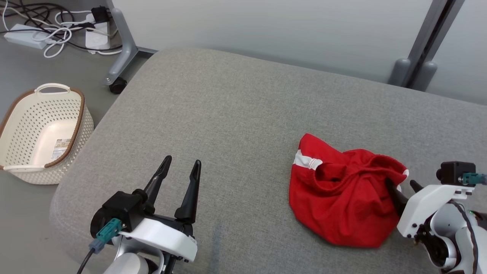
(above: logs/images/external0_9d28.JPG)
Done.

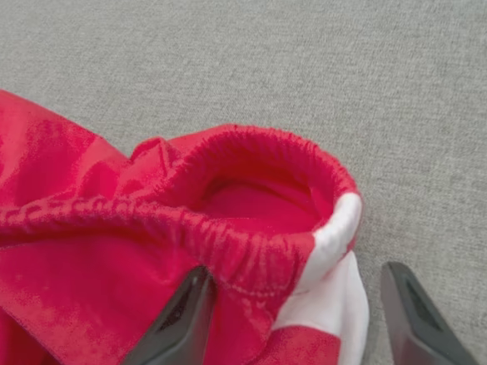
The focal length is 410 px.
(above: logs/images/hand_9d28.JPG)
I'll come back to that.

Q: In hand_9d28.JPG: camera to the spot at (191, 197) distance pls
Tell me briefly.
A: Looks like 5 inches.
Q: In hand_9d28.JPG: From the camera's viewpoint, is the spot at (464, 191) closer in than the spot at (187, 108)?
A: yes
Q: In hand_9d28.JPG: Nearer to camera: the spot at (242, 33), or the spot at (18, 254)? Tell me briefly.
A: The spot at (18, 254), it seems.
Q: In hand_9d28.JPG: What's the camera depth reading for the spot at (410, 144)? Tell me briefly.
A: That's 6 inches.
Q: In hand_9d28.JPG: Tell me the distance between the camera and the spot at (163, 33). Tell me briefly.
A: Depth: 11 inches.
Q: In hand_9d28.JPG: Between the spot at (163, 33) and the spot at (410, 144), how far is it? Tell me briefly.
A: I'd say 7 inches.
